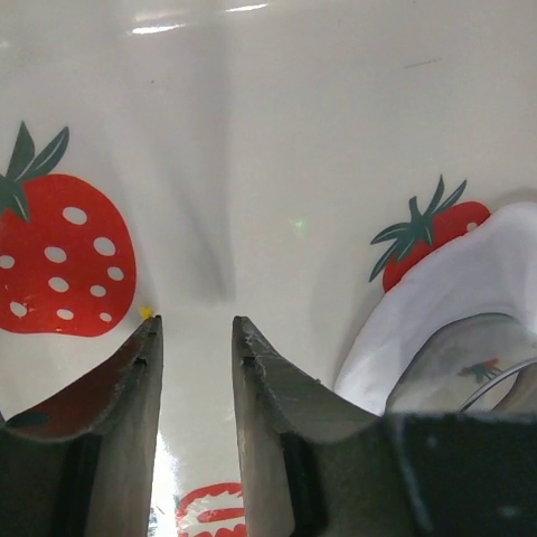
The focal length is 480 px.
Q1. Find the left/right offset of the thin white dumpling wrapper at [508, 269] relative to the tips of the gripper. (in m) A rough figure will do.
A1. Right by 0.12 m

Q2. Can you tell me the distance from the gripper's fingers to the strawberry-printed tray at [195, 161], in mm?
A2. 51 mm

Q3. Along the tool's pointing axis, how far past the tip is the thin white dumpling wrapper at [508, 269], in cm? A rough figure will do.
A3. 3 cm

